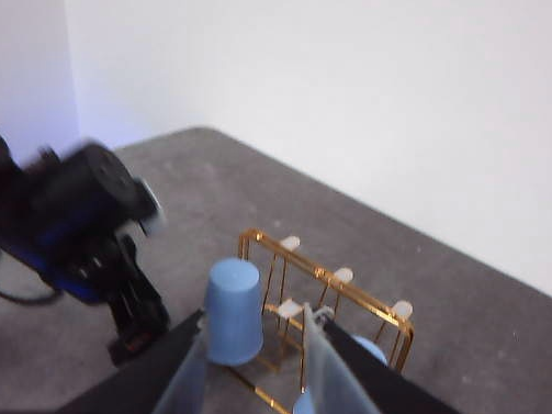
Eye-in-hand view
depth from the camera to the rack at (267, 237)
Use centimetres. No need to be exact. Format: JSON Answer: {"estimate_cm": 58}
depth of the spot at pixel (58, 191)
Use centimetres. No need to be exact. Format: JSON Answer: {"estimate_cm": 33}
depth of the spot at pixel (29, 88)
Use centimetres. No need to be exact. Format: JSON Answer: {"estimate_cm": 142}
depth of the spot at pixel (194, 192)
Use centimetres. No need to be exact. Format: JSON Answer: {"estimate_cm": 95}
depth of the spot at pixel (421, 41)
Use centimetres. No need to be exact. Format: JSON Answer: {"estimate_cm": 81}
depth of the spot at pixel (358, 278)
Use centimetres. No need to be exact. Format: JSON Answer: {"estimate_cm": 80}
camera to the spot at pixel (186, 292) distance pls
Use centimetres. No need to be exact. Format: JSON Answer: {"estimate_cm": 72}
